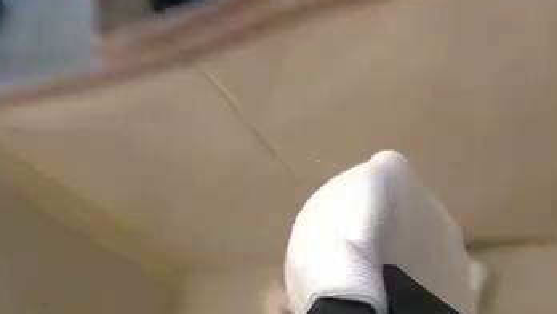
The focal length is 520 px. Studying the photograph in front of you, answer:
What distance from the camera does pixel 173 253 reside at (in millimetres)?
361

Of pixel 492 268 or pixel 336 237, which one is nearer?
pixel 336 237

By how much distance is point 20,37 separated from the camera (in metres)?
2.95

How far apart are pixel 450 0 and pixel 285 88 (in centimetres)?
7.3

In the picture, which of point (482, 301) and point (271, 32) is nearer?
point (271, 32)

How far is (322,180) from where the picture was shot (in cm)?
26.5

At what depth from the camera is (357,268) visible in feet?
0.30

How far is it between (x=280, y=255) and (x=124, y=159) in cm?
12.7

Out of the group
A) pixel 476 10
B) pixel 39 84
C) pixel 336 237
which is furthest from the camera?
pixel 39 84

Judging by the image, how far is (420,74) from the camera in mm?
199

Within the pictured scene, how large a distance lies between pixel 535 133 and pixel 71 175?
0.771 ft

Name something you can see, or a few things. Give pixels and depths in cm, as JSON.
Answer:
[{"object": "white sock", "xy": [372, 226], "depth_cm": 10.3}]

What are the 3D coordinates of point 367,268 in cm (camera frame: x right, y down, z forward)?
(1.6, 2.0, 9.3)

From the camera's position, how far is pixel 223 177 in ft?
0.90

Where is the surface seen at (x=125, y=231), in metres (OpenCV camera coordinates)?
(-0.097, 0.048, 0.337)

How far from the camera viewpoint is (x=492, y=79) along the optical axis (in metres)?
0.20

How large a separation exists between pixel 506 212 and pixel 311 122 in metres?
0.12

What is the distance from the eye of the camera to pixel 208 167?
0.877 ft
